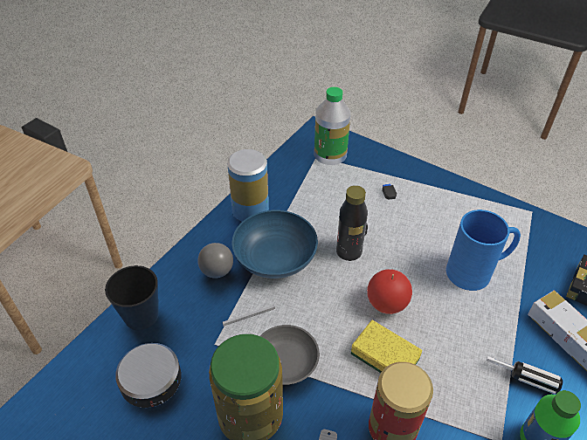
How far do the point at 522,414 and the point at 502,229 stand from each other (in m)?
0.272

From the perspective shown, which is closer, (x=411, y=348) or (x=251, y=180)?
(x=411, y=348)

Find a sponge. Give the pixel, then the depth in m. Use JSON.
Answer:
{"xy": [383, 347], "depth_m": 0.827}

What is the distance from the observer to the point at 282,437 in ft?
2.514

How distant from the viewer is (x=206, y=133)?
2.537 metres

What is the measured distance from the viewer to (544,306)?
868mm

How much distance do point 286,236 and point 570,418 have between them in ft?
1.674

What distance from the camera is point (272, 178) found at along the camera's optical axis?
43.74 inches

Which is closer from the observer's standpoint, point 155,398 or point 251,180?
point 155,398

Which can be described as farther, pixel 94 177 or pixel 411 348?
pixel 94 177

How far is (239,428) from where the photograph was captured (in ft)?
2.348

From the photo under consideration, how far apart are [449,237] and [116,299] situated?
561mm

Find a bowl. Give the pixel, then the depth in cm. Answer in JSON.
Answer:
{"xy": [293, 351], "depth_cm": 84.7}

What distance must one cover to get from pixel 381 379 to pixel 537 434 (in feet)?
0.724

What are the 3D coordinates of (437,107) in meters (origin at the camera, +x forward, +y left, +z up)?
(2.678, -0.671, 0.525)

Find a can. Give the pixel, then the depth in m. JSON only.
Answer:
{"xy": [248, 183], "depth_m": 0.956}

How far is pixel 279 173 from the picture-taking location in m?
1.121

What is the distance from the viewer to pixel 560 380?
31.19 inches

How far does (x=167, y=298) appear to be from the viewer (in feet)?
3.017

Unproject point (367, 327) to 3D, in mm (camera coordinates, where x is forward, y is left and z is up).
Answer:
(850, -109, -159)
